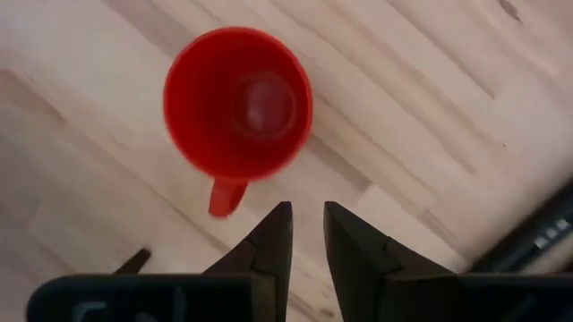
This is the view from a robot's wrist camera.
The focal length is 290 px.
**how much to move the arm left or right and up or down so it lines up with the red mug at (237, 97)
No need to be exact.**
Left 50 mm, then up 22 mm.

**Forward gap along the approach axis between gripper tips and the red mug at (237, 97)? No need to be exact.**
Around 153 mm.

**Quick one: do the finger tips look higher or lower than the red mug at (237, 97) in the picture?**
Lower.

